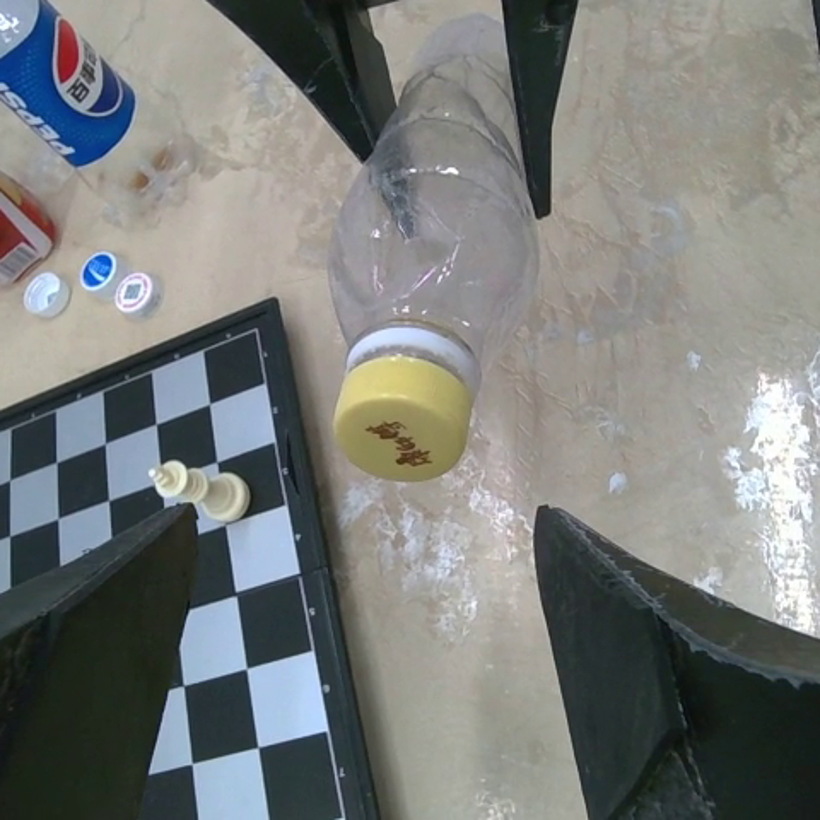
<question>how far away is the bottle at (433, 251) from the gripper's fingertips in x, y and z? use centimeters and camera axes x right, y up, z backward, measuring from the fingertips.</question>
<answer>(1.6, 6.2, -0.7)</answer>
